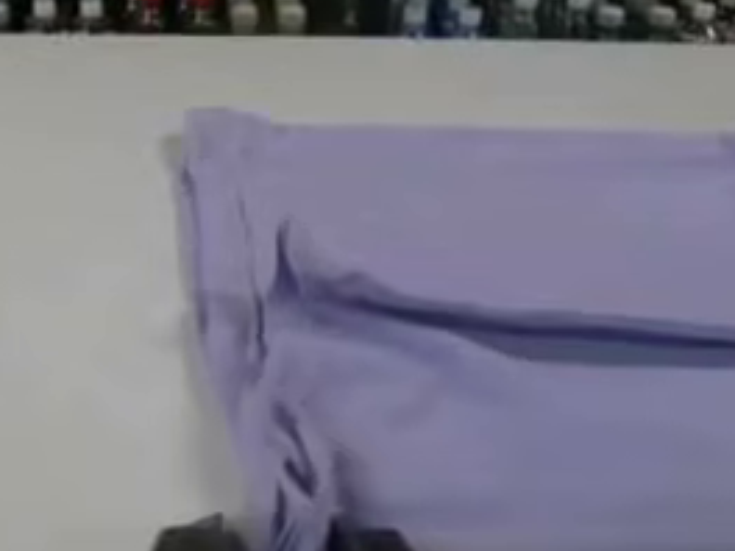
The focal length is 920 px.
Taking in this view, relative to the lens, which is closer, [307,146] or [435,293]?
[435,293]

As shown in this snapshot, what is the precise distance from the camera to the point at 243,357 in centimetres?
29.6

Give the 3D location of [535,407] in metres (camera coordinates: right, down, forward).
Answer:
(0.051, 0.041, 0.294)

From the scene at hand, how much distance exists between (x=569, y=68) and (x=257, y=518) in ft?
1.315

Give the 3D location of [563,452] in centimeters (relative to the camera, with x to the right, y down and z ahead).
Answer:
(5.6, 5.2, 27.7)

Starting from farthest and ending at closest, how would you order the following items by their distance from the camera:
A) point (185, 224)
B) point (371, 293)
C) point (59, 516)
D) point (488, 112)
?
point (488, 112), point (185, 224), point (371, 293), point (59, 516)

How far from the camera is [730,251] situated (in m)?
0.404

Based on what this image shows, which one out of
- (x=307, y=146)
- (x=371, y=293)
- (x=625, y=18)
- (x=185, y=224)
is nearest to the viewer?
(x=371, y=293)

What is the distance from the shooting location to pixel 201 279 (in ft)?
1.092

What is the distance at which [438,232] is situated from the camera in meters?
0.389

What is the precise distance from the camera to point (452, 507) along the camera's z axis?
10.42 inches

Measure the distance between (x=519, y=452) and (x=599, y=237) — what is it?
0.151m

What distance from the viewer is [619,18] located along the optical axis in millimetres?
1462

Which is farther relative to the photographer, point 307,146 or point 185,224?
point 307,146

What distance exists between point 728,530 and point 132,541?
0.524ft

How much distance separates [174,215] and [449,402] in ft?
0.513

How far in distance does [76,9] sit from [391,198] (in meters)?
1.075

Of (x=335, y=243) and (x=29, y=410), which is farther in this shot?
(x=335, y=243)

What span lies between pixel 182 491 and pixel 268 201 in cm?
16.4

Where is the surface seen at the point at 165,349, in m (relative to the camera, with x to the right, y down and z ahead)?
(-0.069, 0.025, 0.308)

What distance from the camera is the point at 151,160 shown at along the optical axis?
1.388ft

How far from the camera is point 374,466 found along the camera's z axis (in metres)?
0.261

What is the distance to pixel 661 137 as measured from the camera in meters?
0.489
